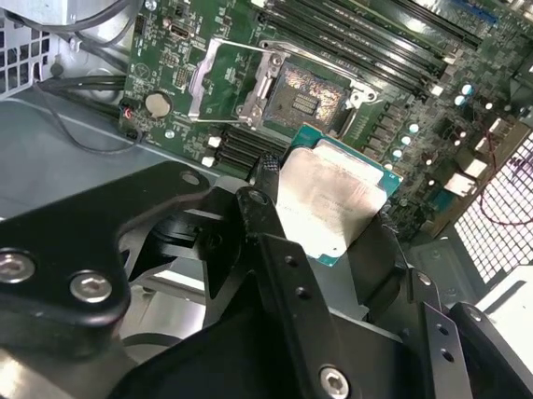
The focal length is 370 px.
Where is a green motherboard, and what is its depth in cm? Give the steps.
Location: (405, 79)
Edge pixels: (120, 119), (513, 119)
Span in pixels = 513 - 120 = 393 px
True span ≈ 33.2 cm
Depth = focal length · true span / span in pixels = 370 · 33.2 / 393 = 31.3 cm
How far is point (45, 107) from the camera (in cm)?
31.0
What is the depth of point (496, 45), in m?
0.28
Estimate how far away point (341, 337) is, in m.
0.08
